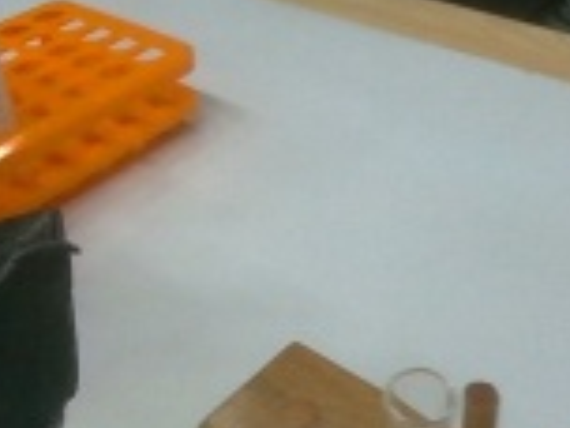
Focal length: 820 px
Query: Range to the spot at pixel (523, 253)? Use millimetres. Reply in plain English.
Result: Looking through the camera, the spot at pixel (523, 253) is about 354 millimetres away.
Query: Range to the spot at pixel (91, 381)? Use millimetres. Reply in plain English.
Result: Looking through the camera, the spot at pixel (91, 381) is about 326 millimetres away.
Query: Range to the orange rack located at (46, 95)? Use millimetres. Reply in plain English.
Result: Looking through the camera, the orange rack located at (46, 95) is about 413 millimetres away.
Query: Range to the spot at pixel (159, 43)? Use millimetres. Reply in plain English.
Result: Looking through the camera, the spot at pixel (159, 43) is about 449 millimetres away.
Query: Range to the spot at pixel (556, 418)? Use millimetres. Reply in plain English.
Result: Looking through the camera, the spot at pixel (556, 418) is about 284 millimetres away.
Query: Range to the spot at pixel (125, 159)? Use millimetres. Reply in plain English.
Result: Looking through the camera, the spot at pixel (125, 159) is about 449 millimetres away.
